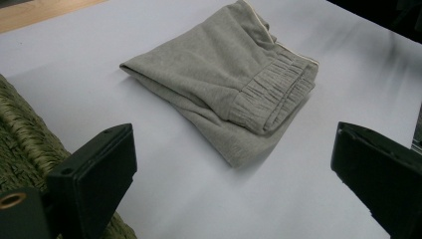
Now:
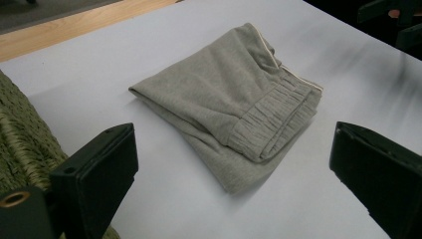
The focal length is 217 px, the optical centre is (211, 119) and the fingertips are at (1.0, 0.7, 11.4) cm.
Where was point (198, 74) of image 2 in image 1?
[192, 51]
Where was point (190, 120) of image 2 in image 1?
[188, 94]
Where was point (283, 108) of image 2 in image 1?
[282, 80]
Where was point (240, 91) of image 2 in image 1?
[237, 65]
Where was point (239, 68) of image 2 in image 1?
[234, 43]
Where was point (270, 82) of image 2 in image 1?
[267, 57]
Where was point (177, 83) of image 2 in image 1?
[171, 60]
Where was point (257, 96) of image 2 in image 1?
[255, 69]
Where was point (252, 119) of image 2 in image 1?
[252, 92]
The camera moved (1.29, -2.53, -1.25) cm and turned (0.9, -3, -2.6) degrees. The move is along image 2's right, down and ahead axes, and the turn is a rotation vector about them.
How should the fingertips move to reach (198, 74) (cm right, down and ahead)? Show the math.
Same point in image 1: (192, 51)
Lens distortion: small
With the camera's turn undone = (192, 51) rotated by (-0.9, 3, 2.6) degrees = (206, 54)
Parallax in y = 54 - 74 = -20 px
Pixels from centre = 54 - 119 = -65 px
Depth = (focal length * move down - pixels from centre * move ahead) / parallax = (217 * (-2.53) - (-65) * (-1.25)) / (-20) = (-549.01 - 81.25) / (-20) = -630.26 / (-20) = 31.5 cm
Right of the camera = (x - centre x) * depth / focal length = (198 - 211) * 31.5 / 217 = -1.9 cm
Down from the camera = (y - centre y) * depth / focal length = (74 - 119) * 31.5 / 217 = -6.5 cm
Offset = (right, down, depth) - fingertips = (-1.9, -6.5, 31.5) - (1.0, 0.7, 11.4) = (-2.9, -7.2, 20.1) cm
Between the fingers? no
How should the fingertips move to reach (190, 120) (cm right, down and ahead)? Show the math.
Same point in image 1: (188, 94)
Lens distortion: small
With the camera's turn undone = (188, 94) rotated by (-0.9, 3, 2.6) degrees = (201, 97)
Parallax in y = 97 - 120 = -23 px
Pixels from centre = 97 - 119 = -22 px
Depth = (focal length * move down - pixels from centre * move ahead) / parallax = (217 * (-2.53) - (-22) * (-1.25)) / (-23) = (-549.01 - 27.5) / (-23) = -576.51 / (-23) = 25.1 cm
Right of the camera = (x - centre x) * depth / focal length = (190 - 211) * 25.1 / 217 = -2.4 cm
Down from the camera = (y - centre y) * depth / focal length = (120 - 119) * 25.1 / 217 = 0.1 cm
Offset = (right, down, depth) - fingertips = (-2.4, 0.1, 25.1) - (1.0, 0.7, 11.4) = (-3.4, -0.6, 13.7) cm
Between the fingers? no
